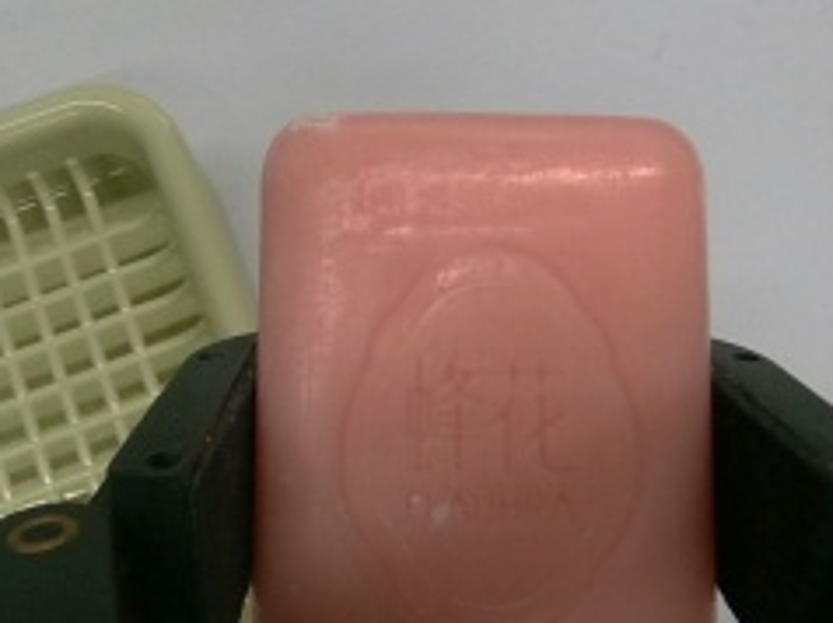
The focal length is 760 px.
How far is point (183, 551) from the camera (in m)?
0.069
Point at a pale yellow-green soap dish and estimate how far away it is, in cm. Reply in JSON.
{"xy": [8, 267], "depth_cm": 16.3}
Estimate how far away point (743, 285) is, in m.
0.181
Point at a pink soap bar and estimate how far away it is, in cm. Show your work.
Position in the image: (484, 512)
Endpoints: (260, 441), (708, 441)
Apparent size = 708 - 260 = 448 px
Real size: about 4.9 cm
Distance from the camera = focal length * real size / apparent size = 760 * 4.9 / 448 = 8.3 cm
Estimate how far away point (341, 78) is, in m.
0.191
